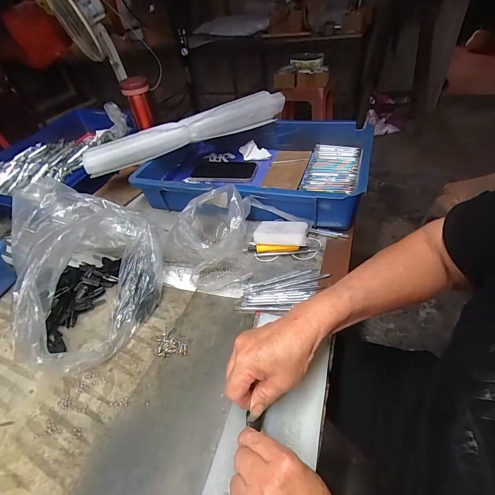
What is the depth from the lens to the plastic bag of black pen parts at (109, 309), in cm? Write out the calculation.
Edges: (60, 182), (60, 374)
True size across the view ≈ 28.1 cm
Size in pixels = 374 - 182 = 192 px
Focal length ≈ 290 px
Distance = focal length × true size / size in pixels = 290 × 28.1 / 192 = 42.4 cm
